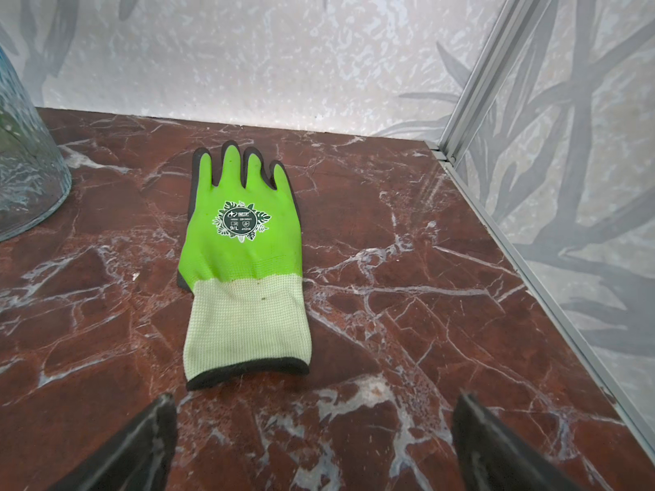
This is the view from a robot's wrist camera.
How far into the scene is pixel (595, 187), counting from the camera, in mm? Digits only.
301
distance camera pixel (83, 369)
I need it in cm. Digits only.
16
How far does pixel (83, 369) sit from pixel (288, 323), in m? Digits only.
0.13
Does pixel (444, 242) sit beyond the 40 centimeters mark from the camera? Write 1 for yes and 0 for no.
0
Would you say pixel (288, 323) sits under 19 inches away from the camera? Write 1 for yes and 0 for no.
1
